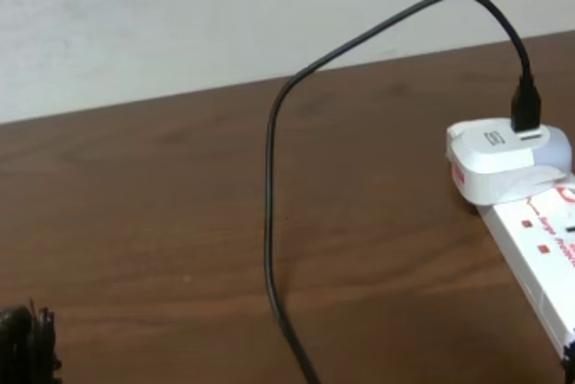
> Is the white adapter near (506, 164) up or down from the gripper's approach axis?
down
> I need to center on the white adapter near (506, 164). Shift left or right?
right
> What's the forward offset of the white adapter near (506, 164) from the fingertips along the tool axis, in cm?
23.6
